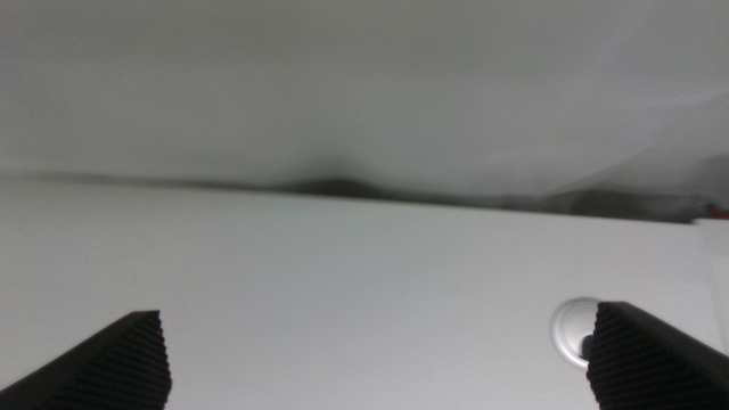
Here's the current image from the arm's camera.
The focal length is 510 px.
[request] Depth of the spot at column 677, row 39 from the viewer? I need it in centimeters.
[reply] Roughly 31.5 cm.
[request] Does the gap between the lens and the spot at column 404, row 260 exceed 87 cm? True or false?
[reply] False
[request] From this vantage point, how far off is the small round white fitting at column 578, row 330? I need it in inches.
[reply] The small round white fitting at column 578, row 330 sits about 15.3 in away.
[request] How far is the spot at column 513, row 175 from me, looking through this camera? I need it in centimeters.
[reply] 45.0 cm, roughly.
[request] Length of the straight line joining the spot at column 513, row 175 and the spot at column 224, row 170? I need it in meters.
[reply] Just about 0.254 m.
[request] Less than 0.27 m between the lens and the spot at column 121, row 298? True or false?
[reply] False
